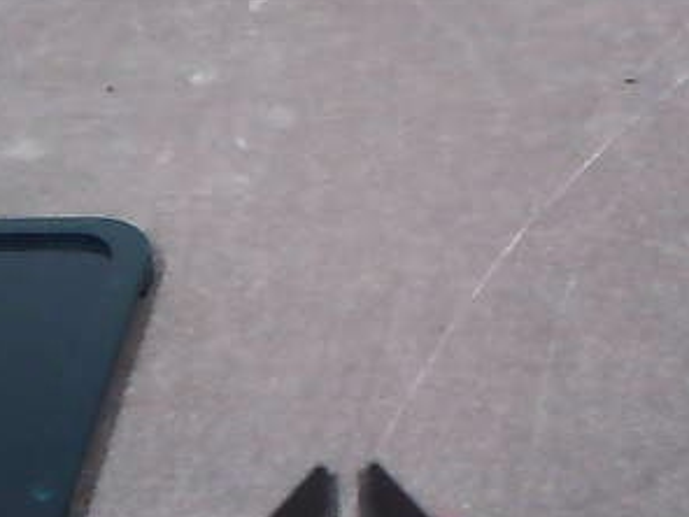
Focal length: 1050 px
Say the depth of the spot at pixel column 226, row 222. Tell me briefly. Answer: It's roughly 0.369 m from the lens.
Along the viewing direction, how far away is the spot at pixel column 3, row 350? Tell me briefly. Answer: I'd estimate 0.309 m.
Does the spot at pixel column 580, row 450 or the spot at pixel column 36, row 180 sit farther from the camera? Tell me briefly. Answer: The spot at pixel column 36, row 180 is the more distant one.
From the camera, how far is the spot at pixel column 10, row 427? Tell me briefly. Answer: Somewhere near 0.283 m.
